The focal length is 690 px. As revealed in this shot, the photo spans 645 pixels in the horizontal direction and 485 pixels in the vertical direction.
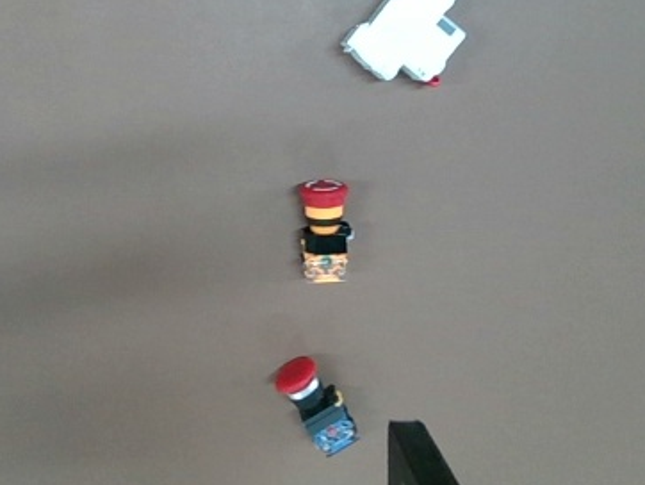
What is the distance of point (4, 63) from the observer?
50.2 cm

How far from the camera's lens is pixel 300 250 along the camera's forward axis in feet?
1.874

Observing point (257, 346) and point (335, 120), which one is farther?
point (257, 346)

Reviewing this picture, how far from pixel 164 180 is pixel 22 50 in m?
0.151

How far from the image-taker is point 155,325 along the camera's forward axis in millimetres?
573

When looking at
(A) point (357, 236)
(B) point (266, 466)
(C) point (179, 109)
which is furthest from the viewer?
(B) point (266, 466)

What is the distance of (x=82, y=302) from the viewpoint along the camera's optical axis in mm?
560

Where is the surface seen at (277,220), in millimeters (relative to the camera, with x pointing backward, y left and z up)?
(-562, 38, 19)

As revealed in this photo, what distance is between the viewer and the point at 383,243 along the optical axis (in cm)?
57.8

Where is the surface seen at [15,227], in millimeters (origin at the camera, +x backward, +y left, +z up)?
(-537, 251, 12)

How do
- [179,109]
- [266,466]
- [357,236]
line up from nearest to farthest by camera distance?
1. [179,109]
2. [357,236]
3. [266,466]

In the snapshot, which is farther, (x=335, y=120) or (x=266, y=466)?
(x=266, y=466)

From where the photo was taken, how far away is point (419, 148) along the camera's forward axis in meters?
0.561

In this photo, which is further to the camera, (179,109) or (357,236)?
(357,236)

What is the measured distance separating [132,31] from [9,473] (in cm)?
39.9

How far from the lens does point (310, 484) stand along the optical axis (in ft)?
2.062

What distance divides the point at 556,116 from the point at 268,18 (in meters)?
0.241

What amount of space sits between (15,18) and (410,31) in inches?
11.84

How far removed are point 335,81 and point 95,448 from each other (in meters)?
0.375

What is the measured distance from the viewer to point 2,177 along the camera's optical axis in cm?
52.5

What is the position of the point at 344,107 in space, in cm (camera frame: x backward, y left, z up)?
(-54.5, -1.7, 10.7)

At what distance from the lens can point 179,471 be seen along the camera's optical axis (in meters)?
0.611

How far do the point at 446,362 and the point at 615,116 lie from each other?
0.242 m
